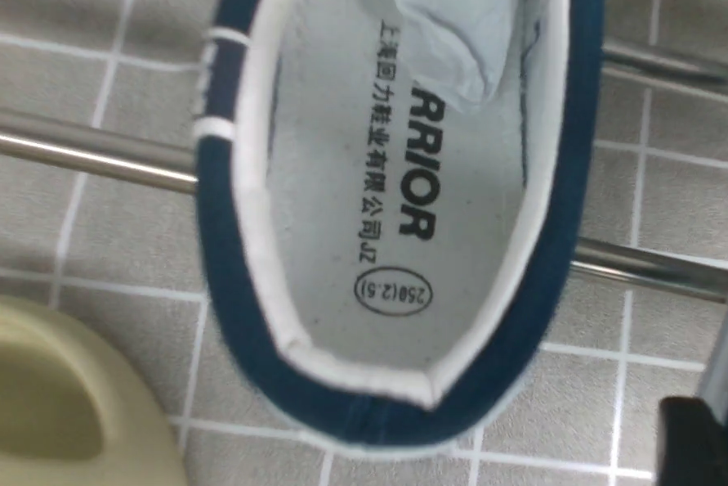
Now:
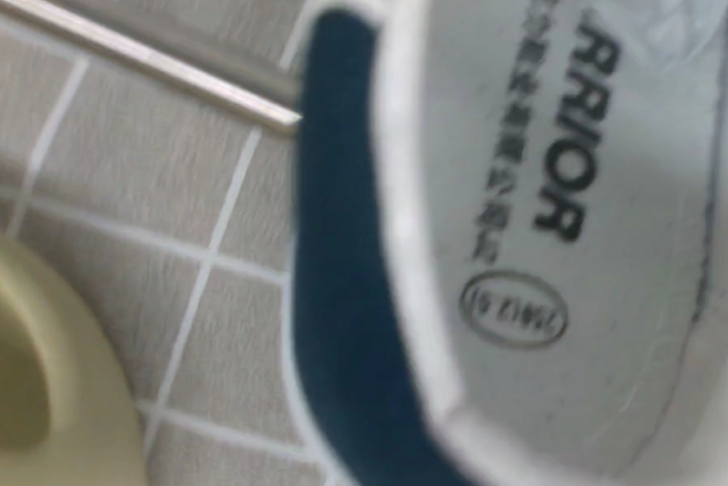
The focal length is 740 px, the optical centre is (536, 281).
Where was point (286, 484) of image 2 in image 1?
[292, 461]
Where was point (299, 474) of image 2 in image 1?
[303, 452]
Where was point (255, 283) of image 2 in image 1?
hidden
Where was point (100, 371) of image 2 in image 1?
[136, 396]
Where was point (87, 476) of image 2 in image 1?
[138, 474]
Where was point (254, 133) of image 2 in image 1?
hidden
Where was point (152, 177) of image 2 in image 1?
[151, 246]
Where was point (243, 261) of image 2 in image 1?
hidden
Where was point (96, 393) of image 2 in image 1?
[135, 413]
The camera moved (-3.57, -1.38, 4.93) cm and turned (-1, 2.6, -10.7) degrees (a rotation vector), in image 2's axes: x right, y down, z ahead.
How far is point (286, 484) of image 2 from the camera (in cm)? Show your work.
In image 1: (292, 461)
Lens distortion: small
With the camera's turn undone = (292, 461) rotated by (1, -2.6, 10.7) degrees = (227, 398)
Shift in y = 398 - 484 = -86 px
Pixels from centre = 398 - 281 = 117 px
Depth = (focal length · move down - pixels from centre · move ahead) / shift = (740 · (-1.38) - 117 · 4.93) / (-86) = (-1021.2 - 576.81) / (-86) = -1598.01 / (-86) = 18.6 cm
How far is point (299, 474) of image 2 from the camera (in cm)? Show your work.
In image 1: (303, 452)
Lens distortion: small
With the camera's turn undone = (303, 452) rotated by (1, -2.6, 10.7) degrees = (240, 391)
Shift in y = 391 - 474 = -83 px
Pixels from centre = 391 - 281 = 110 px
Depth = (focal length · move down - pixels from centre · move ahead) / shift = (740 · (-1.38) - 110 · 4.93) / (-83) = (-1021.2 - 542.3) / (-83) = -1563.5 / (-83) = 18.8 cm
